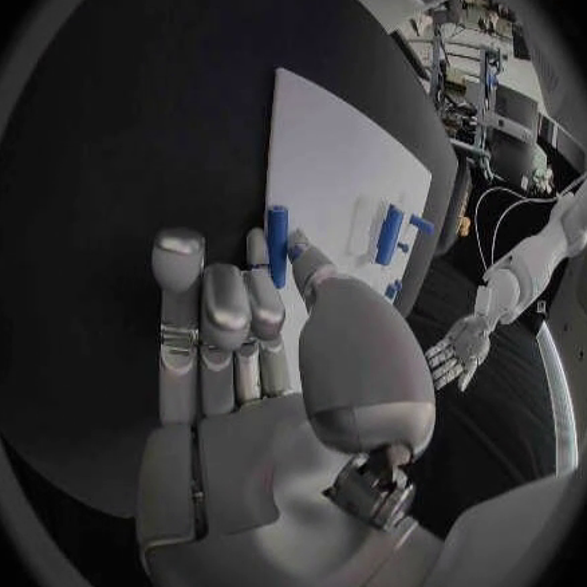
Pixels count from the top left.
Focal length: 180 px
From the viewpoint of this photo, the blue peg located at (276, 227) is 4.8 inches away.
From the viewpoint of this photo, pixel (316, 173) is 5.3 inches away.
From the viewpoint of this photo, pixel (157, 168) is 2.9 inches away.
